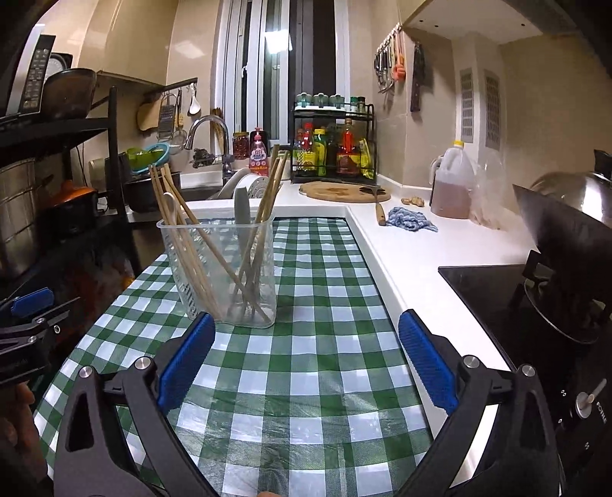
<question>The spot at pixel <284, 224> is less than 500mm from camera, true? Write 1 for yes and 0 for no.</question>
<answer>0</answer>
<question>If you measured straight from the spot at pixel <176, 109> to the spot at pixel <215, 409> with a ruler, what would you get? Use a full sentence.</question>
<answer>The vector from the spot at pixel <176, 109> to the spot at pixel <215, 409> has a length of 1429mm.</answer>
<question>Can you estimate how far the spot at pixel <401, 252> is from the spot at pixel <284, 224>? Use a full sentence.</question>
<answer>distance from the spot at pixel <284, 224> to the spot at pixel <401, 252> is roughly 374mm</answer>
